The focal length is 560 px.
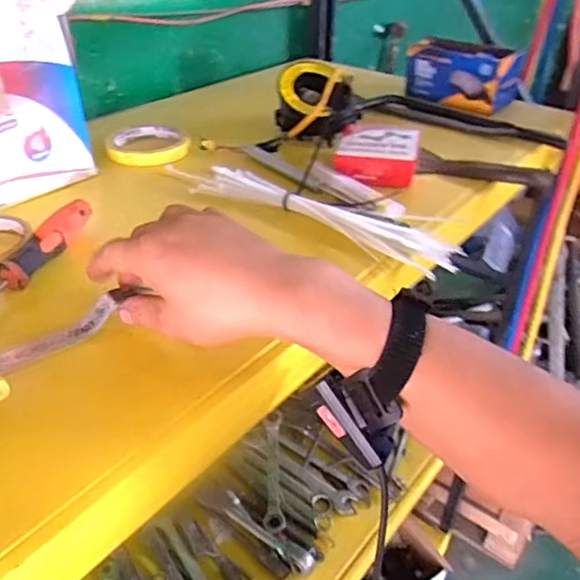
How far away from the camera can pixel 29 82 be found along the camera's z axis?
0.512m

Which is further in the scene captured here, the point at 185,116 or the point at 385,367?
the point at 185,116

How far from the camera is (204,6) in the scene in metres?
0.837

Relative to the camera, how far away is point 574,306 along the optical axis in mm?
1467

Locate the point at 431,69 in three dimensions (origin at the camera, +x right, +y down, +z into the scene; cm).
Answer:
(20.1, -31.3, 79.6)

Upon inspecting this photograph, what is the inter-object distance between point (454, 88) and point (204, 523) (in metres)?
0.729

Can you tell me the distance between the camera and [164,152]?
0.639 meters

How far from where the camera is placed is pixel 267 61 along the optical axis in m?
0.989

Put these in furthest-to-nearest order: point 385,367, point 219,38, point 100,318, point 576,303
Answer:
1. point 576,303
2. point 219,38
3. point 100,318
4. point 385,367

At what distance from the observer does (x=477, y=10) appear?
79.9 centimetres

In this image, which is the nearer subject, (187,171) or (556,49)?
(187,171)

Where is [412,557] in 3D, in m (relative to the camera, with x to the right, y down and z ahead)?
(0.286, 0.624, 1.294)

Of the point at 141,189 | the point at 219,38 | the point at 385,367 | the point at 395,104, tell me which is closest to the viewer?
the point at 385,367

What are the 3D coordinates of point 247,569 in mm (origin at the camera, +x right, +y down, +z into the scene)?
(-61, 395, 788)

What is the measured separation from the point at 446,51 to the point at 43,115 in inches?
20.98

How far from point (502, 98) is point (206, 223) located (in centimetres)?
58.6

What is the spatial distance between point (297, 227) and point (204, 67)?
0.495 meters

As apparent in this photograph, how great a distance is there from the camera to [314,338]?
31.3 centimetres

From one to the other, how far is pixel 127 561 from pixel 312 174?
0.602 meters

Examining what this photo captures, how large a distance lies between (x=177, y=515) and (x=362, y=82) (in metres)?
0.714

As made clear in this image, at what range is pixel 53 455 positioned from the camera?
0.316m

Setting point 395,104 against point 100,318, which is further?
point 395,104

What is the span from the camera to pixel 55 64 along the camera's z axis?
20.76 inches
